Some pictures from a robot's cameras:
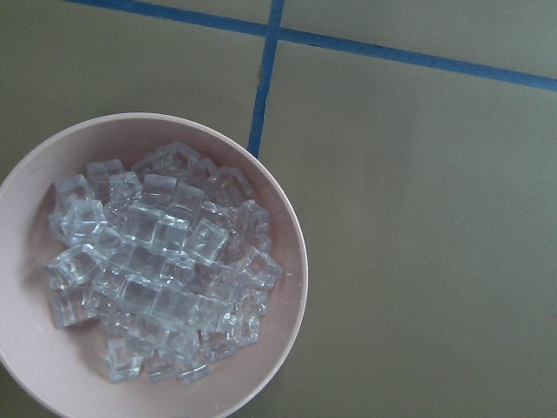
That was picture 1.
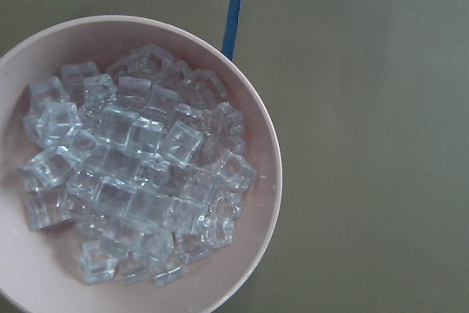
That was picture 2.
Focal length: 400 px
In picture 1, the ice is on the left.
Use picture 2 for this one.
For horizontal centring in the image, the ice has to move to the right.
